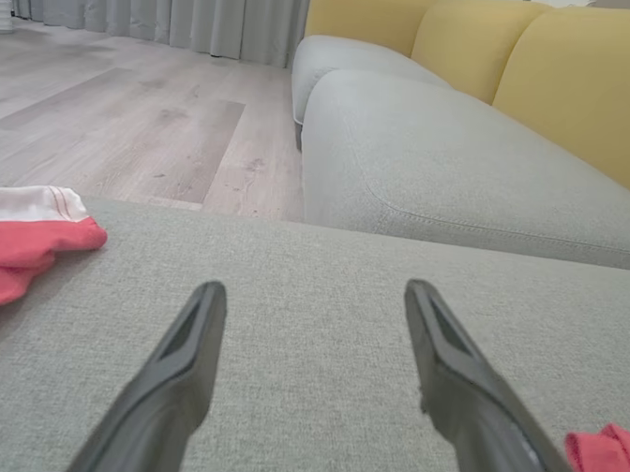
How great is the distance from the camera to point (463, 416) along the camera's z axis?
75 millimetres

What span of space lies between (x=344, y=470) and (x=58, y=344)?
14.4cm

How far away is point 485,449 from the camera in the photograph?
0.219 feet

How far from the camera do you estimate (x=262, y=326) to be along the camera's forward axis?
0.817 feet

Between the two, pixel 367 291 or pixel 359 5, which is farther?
pixel 359 5

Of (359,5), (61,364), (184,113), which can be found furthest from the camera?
(359,5)

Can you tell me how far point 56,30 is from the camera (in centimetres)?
311.5

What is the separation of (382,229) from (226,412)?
41.5 cm

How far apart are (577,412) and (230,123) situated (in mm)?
1855

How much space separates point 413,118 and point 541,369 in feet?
2.415

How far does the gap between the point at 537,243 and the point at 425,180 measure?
16.6 centimetres

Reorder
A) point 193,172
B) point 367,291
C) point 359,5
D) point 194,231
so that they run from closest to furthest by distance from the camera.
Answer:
point 367,291 → point 194,231 → point 193,172 → point 359,5

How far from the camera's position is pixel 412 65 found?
78.64 inches

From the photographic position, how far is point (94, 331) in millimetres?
224

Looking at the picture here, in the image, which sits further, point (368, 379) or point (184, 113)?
point (184, 113)

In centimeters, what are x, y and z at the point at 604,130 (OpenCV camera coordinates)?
(64.2, -23.5, 102.1)

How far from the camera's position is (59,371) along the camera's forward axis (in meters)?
0.199

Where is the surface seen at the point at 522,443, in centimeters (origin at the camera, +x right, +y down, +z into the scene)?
(3.0, 3.0, 6.4)

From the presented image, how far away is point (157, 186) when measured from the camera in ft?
4.164

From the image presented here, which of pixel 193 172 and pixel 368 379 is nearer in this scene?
pixel 368 379

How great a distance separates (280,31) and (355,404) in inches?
141.90

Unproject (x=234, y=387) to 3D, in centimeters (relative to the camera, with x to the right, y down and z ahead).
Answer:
(-3.7, 7.0, 20.8)

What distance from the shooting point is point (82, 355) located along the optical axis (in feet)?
0.688
